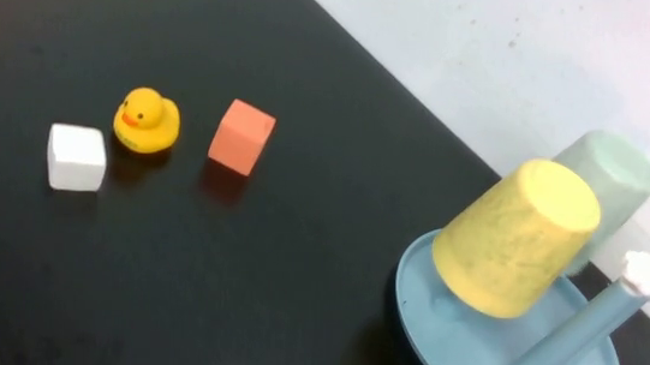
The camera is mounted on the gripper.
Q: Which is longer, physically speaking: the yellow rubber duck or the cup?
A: cup
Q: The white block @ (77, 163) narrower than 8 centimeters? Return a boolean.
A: True
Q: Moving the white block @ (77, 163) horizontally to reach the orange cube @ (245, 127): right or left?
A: right
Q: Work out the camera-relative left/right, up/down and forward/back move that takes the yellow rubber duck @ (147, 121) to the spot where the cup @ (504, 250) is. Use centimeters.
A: right by 21.7, down by 8.7 and back by 7.5
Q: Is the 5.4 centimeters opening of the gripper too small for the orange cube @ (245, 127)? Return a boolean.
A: False
